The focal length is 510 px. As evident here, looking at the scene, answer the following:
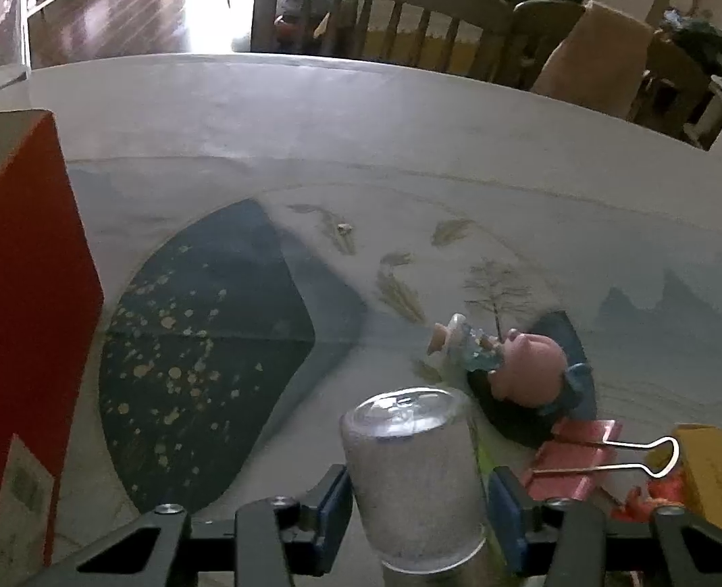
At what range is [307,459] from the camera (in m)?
0.197

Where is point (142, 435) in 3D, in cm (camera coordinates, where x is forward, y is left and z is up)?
(19.3, 9.3, -5.6)

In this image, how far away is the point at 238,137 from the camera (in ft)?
1.126

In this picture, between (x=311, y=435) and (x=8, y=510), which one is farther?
(x=311, y=435)

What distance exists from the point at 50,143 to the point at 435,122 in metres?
0.302

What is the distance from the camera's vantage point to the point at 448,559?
0.122 metres

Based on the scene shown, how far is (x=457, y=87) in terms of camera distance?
44.8cm

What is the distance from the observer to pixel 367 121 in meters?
0.379

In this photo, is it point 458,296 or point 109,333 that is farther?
point 458,296

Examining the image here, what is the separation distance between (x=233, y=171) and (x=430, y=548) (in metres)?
0.264

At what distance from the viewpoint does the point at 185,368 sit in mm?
218

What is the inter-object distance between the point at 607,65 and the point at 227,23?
2408 mm

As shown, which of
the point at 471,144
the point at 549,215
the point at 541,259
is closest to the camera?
the point at 541,259

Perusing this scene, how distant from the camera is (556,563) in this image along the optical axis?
0.229ft

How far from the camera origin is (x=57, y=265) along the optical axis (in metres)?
0.179

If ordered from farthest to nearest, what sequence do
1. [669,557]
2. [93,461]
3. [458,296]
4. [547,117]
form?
[547,117]
[458,296]
[93,461]
[669,557]

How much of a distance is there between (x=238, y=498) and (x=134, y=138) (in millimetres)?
271

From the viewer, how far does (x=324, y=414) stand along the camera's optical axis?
0.212 metres

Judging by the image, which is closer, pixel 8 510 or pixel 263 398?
pixel 8 510

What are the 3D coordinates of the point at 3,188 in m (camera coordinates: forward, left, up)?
(0.132, 0.116, 0.038)

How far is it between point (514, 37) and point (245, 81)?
1.984 ft

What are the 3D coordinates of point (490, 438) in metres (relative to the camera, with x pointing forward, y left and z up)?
(0.214, -0.057, -0.064)

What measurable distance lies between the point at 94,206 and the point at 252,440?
0.186 metres
